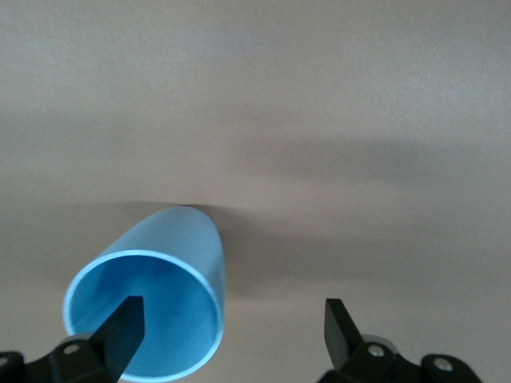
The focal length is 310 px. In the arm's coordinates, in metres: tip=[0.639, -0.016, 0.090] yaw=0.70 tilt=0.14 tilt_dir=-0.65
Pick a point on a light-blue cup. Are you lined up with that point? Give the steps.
Light-blue cup: pixel (180, 301)
Going straight down, the gripper lands at: (239, 237)
Gap right in the image: about -0.043 m
Gap up in the image: about -0.032 m
Image right, in the arm's axes = (cos(yaw), sin(yaw)) = (cos(0.70), sin(0.70)) = (0.765, 0.644)
Image up, in the arm's axes = (-sin(yaw), cos(yaw)) = (-0.644, 0.765)
Move = gap right * image right + gap up * image up = -0.043 * (0.765, 0.644) + (-0.032) * (-0.644, 0.765) = (-0.012, -0.052) m
Goal = tip + move = (0.639, -0.016) + (-0.012, -0.052) = (0.627, -0.068) m
Distance to move = sqrt((-0.012)^2 + (-0.052)^2) = 0.053 m
Lined up (within 0.02 m)? 0.053 >= 0.02, so no
